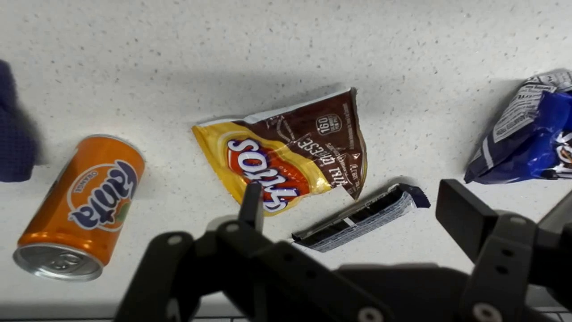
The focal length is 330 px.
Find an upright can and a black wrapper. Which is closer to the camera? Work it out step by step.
Upright can: at (87, 201), depth ~ 22.9 cm
Black wrapper: at (361, 218), depth ~ 34.4 cm
Depths: 22.9 < 34.4
Closer to the camera: upright can
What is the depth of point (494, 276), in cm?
8.0
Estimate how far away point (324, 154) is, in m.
0.271
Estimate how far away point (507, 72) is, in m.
0.243
